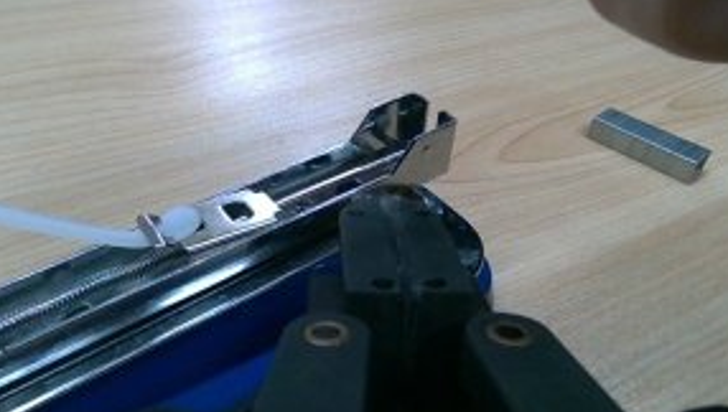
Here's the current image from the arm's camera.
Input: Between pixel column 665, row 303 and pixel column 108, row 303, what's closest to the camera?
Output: That would be pixel column 108, row 303.
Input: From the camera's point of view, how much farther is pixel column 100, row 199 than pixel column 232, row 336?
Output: Pixel column 100, row 199 is farther by 0.066m.
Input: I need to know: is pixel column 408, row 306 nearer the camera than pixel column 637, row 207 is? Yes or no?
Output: yes
